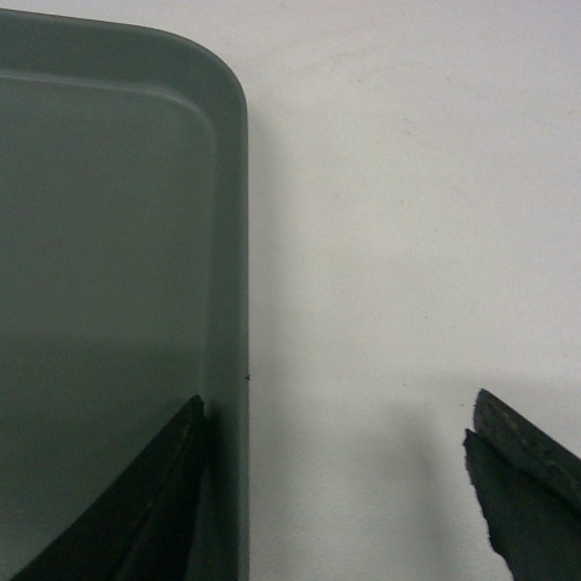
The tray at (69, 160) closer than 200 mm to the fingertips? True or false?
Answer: True
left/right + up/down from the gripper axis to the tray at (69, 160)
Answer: Left: 70 mm and up: 36 mm
